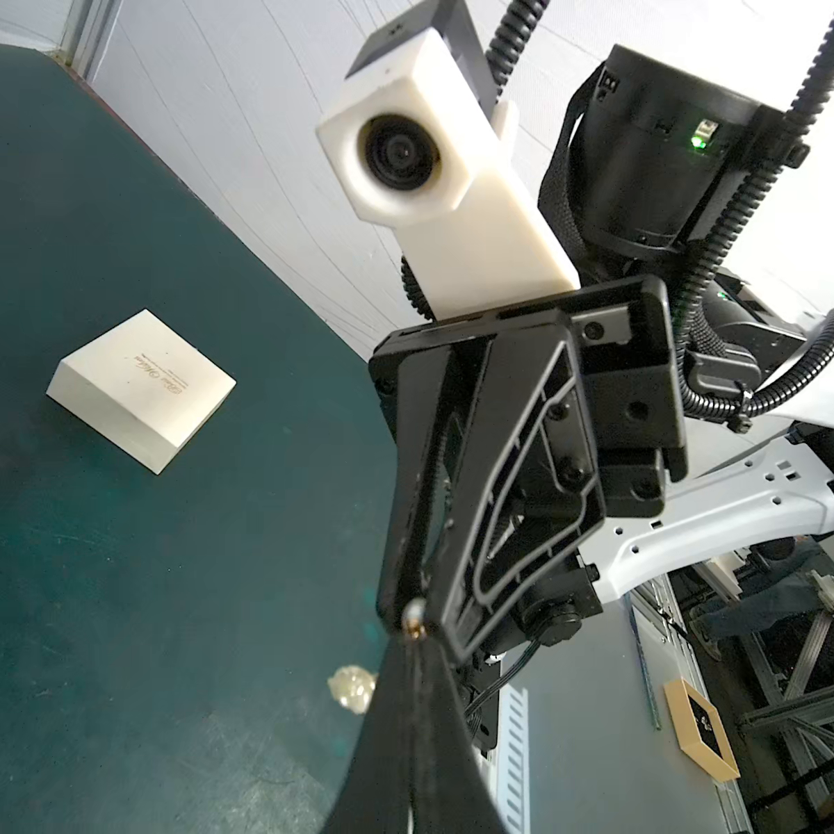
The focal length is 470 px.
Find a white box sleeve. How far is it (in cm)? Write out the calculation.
Location: (142, 390)
Endpoints: (100, 433), (179, 335)
Size in pixels = sqrt((179 - 100)^2 + (433 - 335)^2) = 126 px
Actual size ≈ 9.6 cm
Distance = focal length * actual size / size in pixels = 470 * 9.6 / 126 = 35.8 cm
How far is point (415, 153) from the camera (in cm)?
10.3
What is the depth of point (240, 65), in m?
0.580
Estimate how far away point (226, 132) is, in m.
0.611
